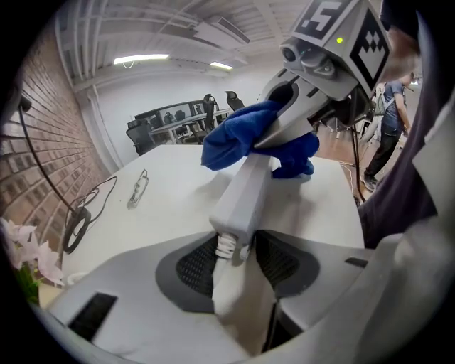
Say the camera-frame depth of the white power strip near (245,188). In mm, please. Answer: Roughly 97 millimeters from the viewpoint.
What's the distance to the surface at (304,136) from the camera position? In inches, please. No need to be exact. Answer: About 5 inches from the camera.
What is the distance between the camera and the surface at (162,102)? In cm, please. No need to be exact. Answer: 278 centimeters, roughly.
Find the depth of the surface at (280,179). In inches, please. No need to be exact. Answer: It's 7 inches away.
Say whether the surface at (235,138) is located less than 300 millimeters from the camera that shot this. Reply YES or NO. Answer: YES
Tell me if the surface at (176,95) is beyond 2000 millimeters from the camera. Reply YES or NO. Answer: YES
